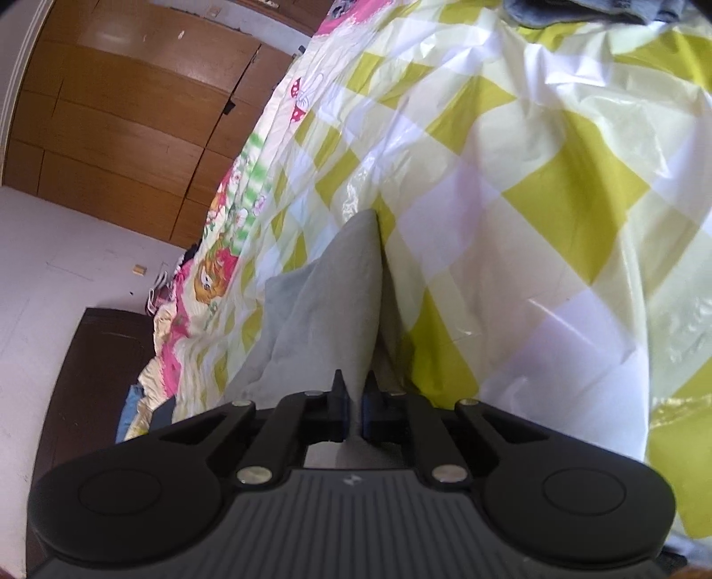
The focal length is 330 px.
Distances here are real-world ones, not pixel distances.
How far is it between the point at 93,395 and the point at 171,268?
43.49 inches

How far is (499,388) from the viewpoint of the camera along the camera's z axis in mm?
104

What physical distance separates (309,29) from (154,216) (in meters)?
1.991

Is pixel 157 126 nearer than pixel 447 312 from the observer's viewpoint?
No

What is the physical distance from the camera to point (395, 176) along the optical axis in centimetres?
21.7

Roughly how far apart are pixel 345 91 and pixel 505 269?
0.366 meters

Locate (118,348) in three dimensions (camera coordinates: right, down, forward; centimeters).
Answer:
(-117.3, 27.2, 133.0)

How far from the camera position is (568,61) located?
113mm

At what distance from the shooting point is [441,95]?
0.665 ft

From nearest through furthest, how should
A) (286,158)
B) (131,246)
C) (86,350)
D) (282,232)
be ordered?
1. (282,232)
2. (286,158)
3. (86,350)
4. (131,246)

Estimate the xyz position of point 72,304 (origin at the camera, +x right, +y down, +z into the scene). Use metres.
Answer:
(-1.648, 0.060, 1.416)

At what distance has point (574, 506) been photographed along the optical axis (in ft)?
0.129

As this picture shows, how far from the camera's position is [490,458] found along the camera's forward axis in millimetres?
62

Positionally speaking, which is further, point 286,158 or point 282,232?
point 286,158

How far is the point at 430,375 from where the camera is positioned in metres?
0.139

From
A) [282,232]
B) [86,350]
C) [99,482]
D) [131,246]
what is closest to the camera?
[99,482]

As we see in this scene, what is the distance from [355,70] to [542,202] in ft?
1.179

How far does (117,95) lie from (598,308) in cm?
261.4

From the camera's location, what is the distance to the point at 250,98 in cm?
188.7

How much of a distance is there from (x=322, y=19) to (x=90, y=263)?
2.598 m

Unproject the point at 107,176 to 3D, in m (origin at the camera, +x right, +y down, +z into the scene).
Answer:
(-1.848, -0.896, 1.858)

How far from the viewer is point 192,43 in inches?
58.79

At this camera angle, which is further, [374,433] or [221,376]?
[221,376]
